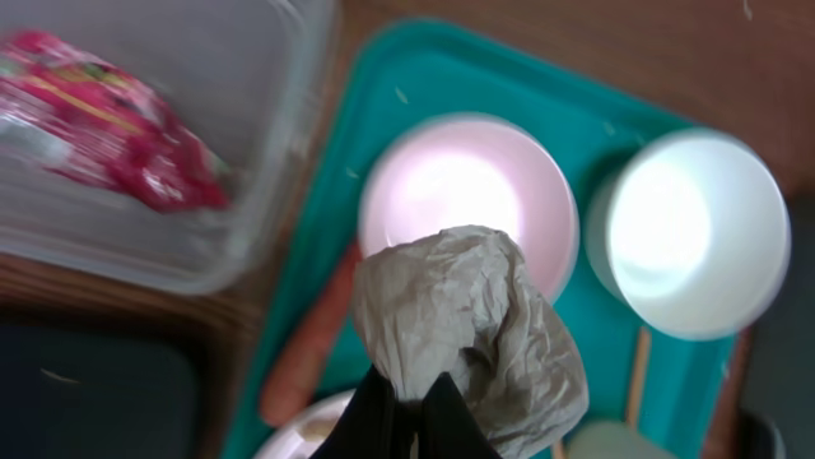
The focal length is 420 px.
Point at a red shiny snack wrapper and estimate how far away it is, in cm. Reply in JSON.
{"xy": [92, 123], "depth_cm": 22.5}
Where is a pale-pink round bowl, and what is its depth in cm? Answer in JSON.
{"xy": [465, 172], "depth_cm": 24.1}
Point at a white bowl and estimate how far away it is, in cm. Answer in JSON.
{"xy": [689, 223], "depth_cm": 28.3}
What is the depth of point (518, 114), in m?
0.275
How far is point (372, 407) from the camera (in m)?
0.068
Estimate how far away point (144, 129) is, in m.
0.229
